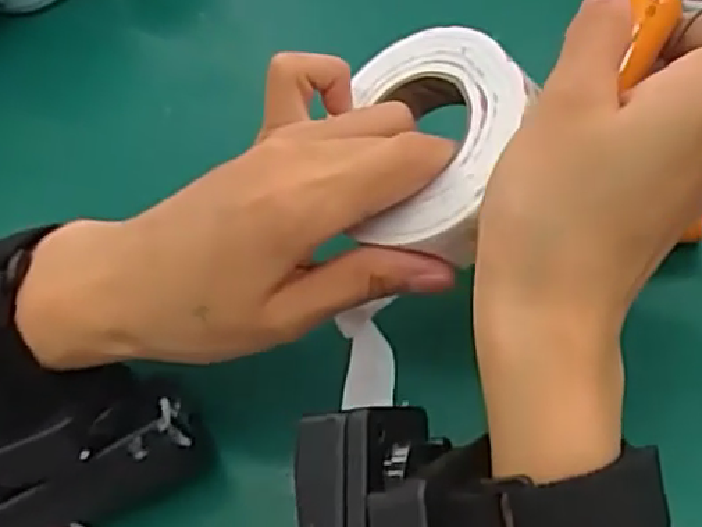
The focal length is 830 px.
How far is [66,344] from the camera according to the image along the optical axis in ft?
0.929

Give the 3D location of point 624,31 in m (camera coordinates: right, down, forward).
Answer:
(0.077, -0.065, 0.220)

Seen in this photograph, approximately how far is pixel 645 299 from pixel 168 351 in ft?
0.533

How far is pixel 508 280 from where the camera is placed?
207 mm

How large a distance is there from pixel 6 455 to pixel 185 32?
0.762ft

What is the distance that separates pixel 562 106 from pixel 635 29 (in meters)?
0.046

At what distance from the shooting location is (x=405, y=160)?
0.250 m

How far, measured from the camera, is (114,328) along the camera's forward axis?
27.8cm

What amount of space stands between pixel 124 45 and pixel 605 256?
32.0cm

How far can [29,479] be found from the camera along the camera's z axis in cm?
28.9

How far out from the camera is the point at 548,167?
0.664 ft

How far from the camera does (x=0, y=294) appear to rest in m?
0.282

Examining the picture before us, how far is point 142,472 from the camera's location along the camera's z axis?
0.957 feet

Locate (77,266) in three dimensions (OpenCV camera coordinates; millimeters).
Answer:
(-82, -2, 288)

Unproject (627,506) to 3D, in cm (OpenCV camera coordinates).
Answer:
(6.6, 5.7, 19.7)

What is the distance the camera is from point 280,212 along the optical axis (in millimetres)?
245
